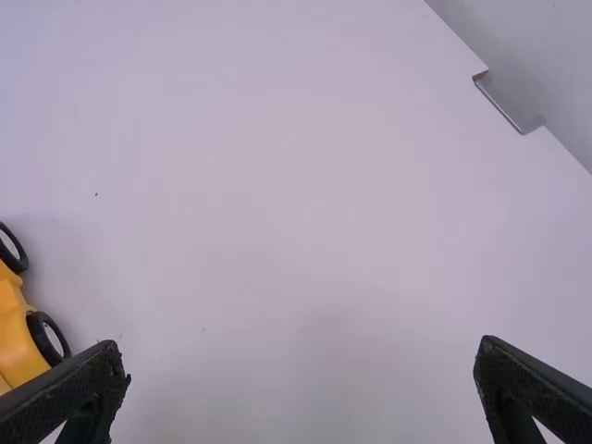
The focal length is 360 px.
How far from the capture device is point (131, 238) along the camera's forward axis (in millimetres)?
184

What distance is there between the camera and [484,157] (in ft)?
0.872

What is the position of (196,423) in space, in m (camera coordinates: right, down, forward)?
(-0.044, 0.085, 0.156)

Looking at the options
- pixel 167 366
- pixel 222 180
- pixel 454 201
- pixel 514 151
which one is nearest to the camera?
pixel 167 366

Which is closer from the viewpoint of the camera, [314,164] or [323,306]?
[323,306]

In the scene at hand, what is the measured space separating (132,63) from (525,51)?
0.315 m

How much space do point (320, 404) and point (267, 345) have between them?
0.037m

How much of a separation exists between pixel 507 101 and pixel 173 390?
0.329 m

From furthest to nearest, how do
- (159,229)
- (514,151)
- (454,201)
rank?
(514,151) > (454,201) > (159,229)

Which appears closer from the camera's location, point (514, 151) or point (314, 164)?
point (314, 164)

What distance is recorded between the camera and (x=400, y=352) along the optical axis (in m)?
0.189

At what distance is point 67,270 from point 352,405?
5.94 inches

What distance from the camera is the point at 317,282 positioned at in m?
0.196

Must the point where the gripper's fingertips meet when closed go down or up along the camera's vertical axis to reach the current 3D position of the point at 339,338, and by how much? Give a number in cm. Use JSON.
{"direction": "down", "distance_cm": 2.2}

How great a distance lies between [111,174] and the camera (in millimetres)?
196

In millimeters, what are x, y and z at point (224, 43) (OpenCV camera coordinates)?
(-52, -130, 256)

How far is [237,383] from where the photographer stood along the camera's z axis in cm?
16.6

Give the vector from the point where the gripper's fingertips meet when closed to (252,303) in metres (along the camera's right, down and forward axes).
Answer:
(-0.023, 0.004, 0.088)

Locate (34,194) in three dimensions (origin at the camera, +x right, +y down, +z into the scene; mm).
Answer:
(-133, -16, 182)

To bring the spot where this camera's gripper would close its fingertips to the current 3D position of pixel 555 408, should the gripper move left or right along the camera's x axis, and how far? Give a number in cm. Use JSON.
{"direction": "right", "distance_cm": 4.7}

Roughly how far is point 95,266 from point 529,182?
0.949ft

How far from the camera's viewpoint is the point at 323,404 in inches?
6.71

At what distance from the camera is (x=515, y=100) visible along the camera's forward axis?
0.314m

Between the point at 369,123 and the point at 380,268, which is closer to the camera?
the point at 380,268

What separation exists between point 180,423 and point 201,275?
0.067m

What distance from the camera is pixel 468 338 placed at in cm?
20.1

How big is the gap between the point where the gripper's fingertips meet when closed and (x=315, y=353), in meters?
0.090
